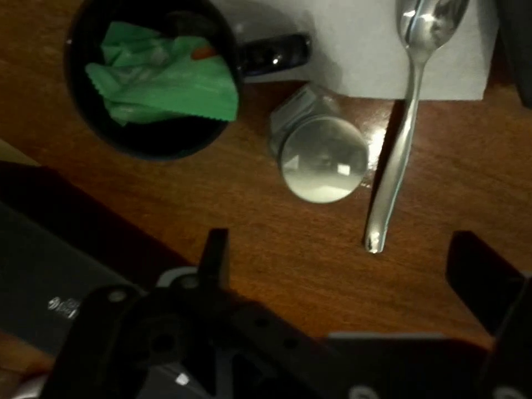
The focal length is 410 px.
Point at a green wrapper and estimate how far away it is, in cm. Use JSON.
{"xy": [168, 88], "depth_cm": 19.1}
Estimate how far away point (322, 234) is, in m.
0.323
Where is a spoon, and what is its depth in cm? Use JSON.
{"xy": [398, 149], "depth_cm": 29.1}
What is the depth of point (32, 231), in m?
0.246
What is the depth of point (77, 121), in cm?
28.9
